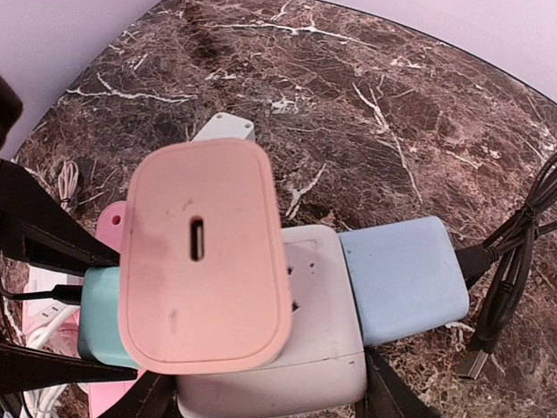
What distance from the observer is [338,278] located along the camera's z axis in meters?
0.086

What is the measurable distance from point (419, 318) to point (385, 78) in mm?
344

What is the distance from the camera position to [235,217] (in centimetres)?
5.8

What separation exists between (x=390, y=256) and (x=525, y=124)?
1.262 feet

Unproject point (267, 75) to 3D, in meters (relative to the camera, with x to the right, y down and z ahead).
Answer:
(-0.013, -0.173, 0.371)

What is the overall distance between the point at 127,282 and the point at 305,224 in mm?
240

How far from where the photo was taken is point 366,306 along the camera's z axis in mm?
86

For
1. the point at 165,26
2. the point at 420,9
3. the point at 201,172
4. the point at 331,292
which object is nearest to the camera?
the point at 201,172

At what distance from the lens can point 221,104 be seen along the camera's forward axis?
1.182 ft

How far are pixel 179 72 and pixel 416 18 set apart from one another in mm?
382

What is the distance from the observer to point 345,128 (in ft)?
1.071

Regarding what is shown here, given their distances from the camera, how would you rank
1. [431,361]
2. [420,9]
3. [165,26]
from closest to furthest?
[431,361], [420,9], [165,26]

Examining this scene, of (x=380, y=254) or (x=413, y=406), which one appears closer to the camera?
(x=413, y=406)

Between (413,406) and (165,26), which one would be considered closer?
(413,406)

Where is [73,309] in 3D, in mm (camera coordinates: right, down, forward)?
(-159, 78, 191)

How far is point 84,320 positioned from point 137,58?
472mm

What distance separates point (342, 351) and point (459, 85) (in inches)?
15.82

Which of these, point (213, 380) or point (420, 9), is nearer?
point (213, 380)

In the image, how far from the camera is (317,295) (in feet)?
0.269

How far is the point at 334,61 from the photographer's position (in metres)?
0.370

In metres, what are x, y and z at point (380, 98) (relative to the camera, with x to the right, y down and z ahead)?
(0.124, -0.133, 0.338)

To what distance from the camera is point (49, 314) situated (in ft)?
0.610

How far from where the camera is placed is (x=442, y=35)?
38.5 cm
